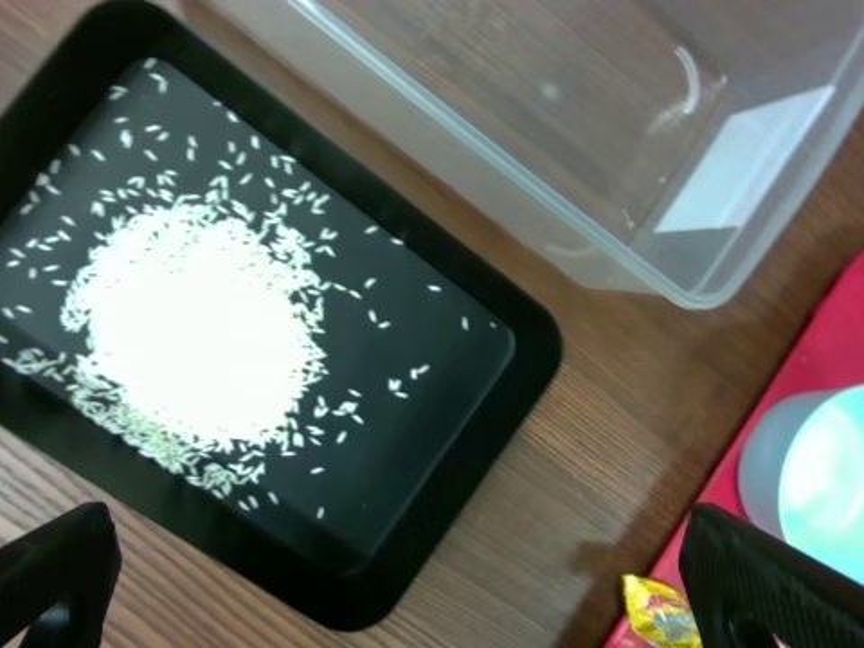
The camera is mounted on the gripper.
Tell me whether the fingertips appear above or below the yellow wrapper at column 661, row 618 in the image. above
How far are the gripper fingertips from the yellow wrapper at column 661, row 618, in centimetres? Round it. 32
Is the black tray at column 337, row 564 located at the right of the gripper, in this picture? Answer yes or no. no
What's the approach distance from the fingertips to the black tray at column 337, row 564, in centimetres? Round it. 15
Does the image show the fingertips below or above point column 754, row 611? above
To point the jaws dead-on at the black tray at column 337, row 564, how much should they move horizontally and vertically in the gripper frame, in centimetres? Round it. left: 4, then down: 18
